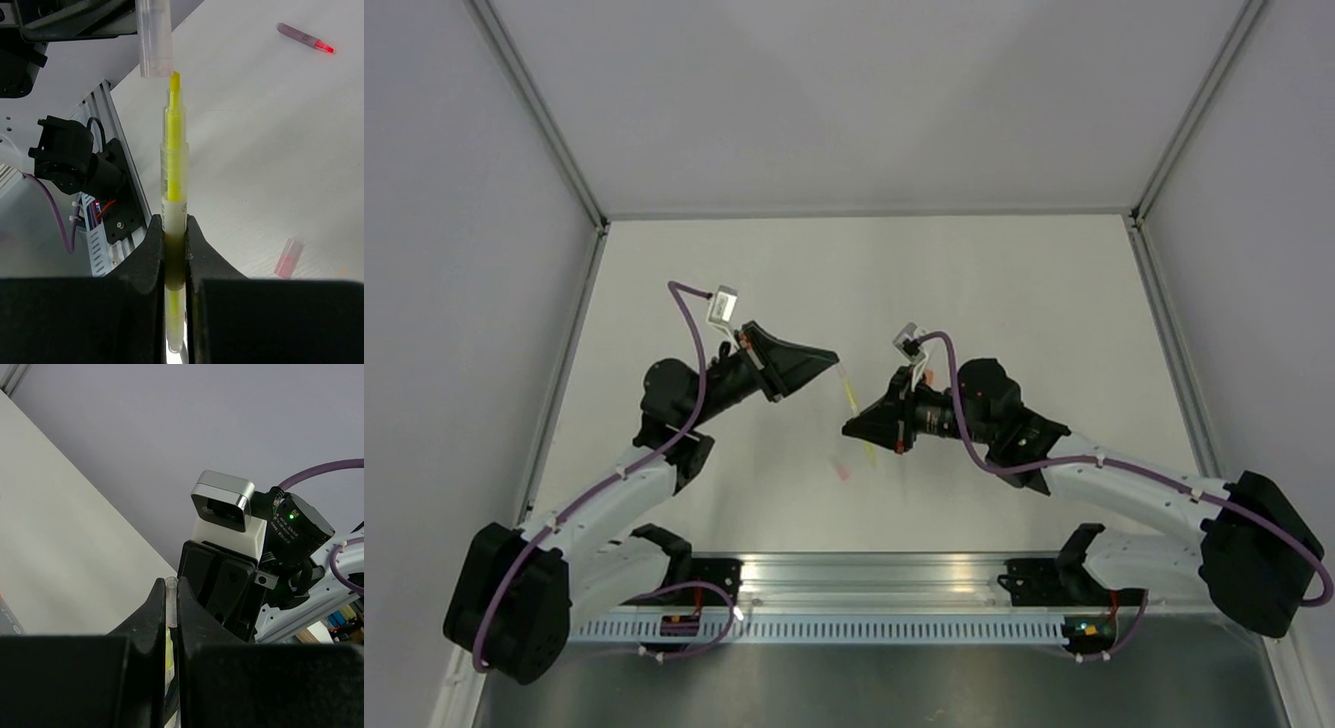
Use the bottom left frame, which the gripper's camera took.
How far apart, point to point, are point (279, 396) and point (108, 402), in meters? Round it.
0.42 meters
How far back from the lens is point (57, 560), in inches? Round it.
20 inches
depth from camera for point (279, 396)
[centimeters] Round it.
68 centimeters
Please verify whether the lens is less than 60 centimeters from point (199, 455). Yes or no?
no
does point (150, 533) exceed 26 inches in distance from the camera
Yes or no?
yes
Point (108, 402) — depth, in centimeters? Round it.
75 centimeters
